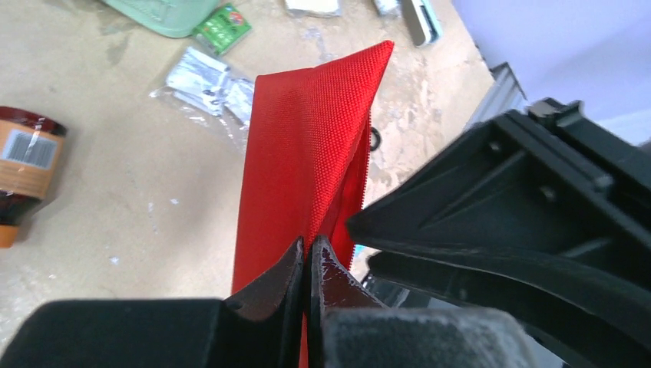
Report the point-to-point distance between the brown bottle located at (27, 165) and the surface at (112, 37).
approx. 0.147 metres
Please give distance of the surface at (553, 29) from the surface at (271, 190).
approx. 0.697 metres
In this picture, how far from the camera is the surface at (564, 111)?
approx. 0.123 metres
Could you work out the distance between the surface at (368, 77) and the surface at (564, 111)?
approx. 0.075 metres
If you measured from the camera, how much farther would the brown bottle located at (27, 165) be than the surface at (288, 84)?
approx. 0.074 metres
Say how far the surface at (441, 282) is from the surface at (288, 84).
approx. 0.118 metres
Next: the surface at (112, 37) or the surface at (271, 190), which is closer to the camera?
the surface at (271, 190)
